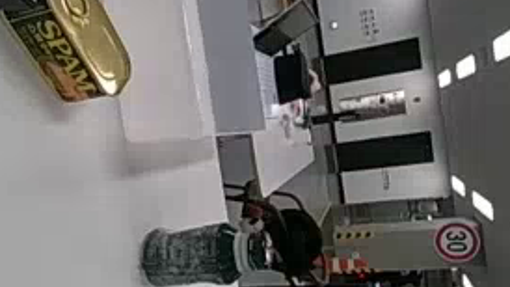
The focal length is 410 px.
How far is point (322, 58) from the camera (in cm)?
724.6
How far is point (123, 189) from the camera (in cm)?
41.5
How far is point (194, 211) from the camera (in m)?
0.565
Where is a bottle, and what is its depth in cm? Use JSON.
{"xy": [209, 254], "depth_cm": 40.8}
